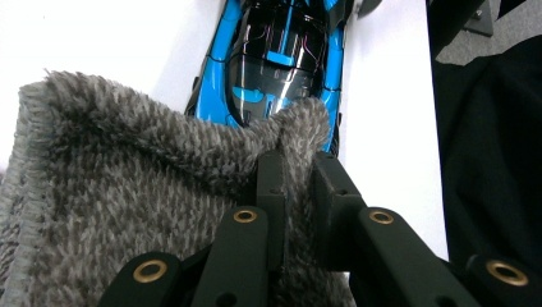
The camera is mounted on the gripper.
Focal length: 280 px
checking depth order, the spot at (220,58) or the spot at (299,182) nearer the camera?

The spot at (299,182).

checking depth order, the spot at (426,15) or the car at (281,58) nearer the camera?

The car at (281,58).

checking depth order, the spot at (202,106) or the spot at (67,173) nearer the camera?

The spot at (67,173).

